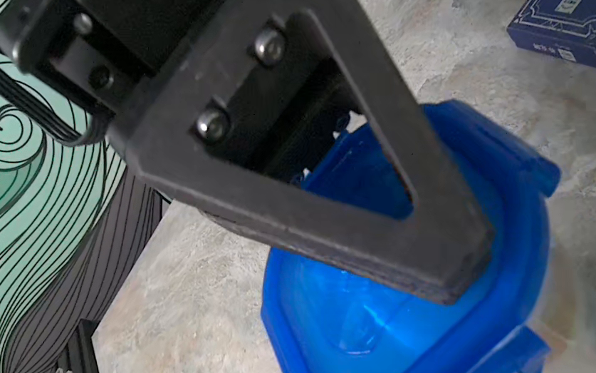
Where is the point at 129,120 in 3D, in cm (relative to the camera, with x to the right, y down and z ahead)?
(-4.0, -1.4, 11.6)

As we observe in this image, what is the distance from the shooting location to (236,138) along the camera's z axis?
121 millimetres

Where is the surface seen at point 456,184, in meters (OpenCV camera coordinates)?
(0.033, 0.000, 0.103)

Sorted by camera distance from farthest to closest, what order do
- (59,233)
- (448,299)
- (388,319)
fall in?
(59,233) > (388,319) > (448,299)

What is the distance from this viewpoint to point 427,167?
105 mm

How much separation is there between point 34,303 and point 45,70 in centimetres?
59.1

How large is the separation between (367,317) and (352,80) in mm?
57

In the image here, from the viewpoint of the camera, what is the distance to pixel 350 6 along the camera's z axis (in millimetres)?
114

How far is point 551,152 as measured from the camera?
27.7 cm

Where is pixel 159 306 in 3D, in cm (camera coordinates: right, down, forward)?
(-14.9, 12.1, 49.7)

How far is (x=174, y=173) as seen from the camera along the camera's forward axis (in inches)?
4.39

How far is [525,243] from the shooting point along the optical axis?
10.9cm

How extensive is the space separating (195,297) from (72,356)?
27.3 cm

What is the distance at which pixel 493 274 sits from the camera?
4.35 inches

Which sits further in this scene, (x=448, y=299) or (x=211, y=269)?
(x=211, y=269)

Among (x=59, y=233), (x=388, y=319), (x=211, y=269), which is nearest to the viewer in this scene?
(x=388, y=319)

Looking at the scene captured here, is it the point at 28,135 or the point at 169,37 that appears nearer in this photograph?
the point at 169,37

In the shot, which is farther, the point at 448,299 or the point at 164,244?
the point at 164,244

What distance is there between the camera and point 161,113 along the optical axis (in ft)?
0.376

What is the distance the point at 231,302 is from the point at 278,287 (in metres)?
0.270

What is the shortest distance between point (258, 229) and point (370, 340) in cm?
4.3

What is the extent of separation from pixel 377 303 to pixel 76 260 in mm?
579

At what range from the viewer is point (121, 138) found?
11.6 cm
